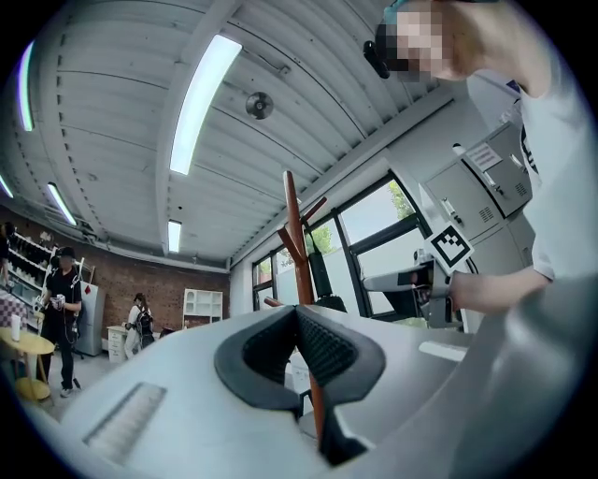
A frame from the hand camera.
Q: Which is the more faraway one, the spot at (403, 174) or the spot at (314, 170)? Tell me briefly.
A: The spot at (314, 170), I'd say.
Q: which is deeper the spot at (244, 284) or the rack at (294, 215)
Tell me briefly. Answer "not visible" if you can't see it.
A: The spot at (244, 284).
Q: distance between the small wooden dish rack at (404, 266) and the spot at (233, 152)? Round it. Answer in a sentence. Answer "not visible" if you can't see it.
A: not visible
